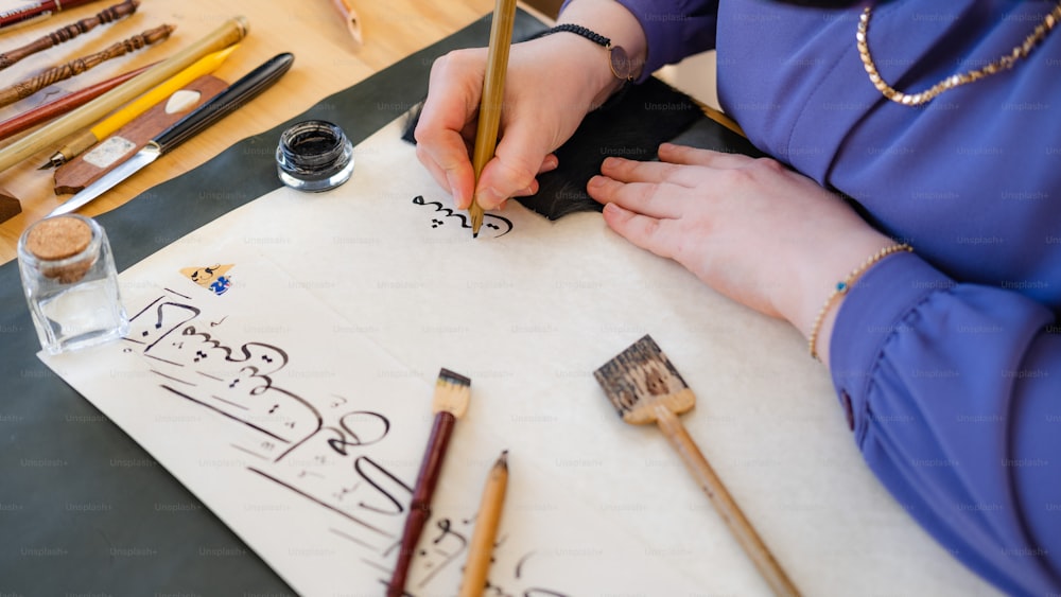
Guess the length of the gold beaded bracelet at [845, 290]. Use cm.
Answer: 7.5 centimeters
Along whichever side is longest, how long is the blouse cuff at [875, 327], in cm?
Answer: 9.3 centimeters
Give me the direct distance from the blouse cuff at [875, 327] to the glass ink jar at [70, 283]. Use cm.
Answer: 41.9 centimeters
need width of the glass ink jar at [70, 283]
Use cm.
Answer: 4.9 centimeters
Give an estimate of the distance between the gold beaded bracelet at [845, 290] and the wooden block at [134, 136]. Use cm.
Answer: 43.8 centimeters
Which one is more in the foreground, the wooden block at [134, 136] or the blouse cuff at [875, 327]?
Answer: The blouse cuff
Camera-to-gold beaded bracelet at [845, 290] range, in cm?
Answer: 64.9 centimeters
